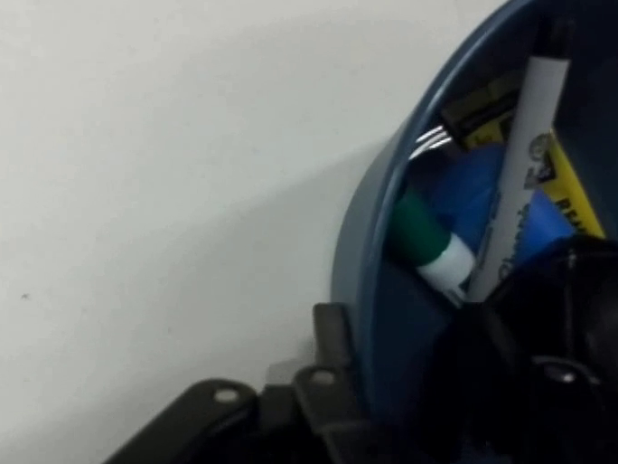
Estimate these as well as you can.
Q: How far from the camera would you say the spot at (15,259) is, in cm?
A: 16.4 cm
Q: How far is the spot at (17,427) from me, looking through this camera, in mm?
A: 165 mm
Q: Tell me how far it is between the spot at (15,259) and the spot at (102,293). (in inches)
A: 0.9 in
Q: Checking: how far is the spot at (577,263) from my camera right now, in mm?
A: 160 mm
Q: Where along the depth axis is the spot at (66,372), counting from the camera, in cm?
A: 17.0 cm
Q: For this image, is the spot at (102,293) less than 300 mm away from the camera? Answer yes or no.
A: Yes
